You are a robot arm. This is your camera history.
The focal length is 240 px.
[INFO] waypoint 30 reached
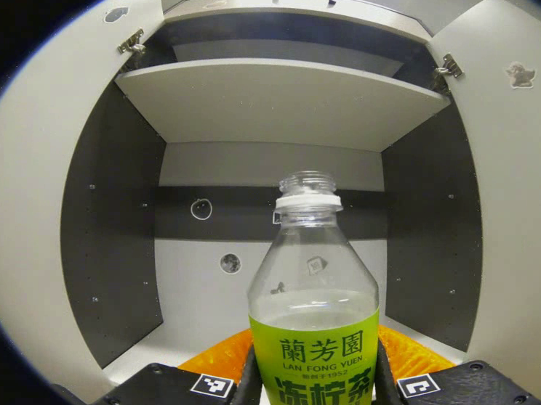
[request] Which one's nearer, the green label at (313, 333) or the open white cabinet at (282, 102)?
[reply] The green label
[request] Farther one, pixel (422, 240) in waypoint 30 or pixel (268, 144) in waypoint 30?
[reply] Pixel (268, 144) in waypoint 30
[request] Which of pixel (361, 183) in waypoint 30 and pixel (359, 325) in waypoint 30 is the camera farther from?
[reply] Pixel (361, 183) in waypoint 30
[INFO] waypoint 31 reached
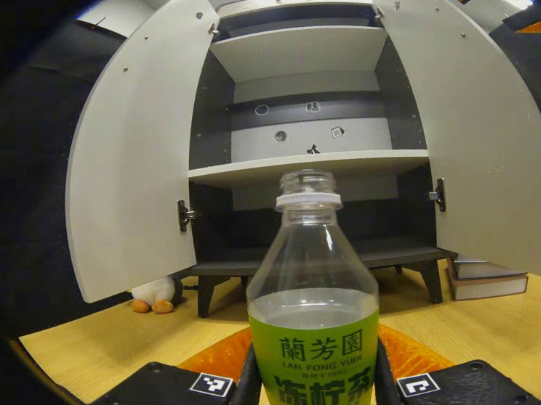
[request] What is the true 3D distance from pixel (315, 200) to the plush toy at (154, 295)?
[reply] ~0.54 metres
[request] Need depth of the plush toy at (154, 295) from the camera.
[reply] ~0.46 metres
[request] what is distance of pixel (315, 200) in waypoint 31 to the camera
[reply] ~0.09 metres
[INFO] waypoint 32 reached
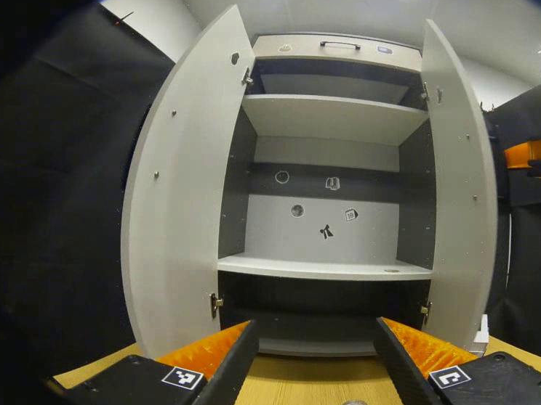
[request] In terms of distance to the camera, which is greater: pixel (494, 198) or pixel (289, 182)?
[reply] Pixel (289, 182)
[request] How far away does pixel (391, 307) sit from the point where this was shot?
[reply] ~0.54 metres
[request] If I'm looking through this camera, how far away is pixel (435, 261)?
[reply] ~0.36 metres
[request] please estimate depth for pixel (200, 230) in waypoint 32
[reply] ~0.38 metres
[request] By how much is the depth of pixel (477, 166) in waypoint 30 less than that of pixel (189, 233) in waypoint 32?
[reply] 0.14 metres
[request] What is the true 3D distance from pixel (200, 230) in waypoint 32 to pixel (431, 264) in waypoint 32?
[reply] ~0.47 metres
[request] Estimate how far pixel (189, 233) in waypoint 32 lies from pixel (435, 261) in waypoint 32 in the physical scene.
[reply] ~0.45 metres
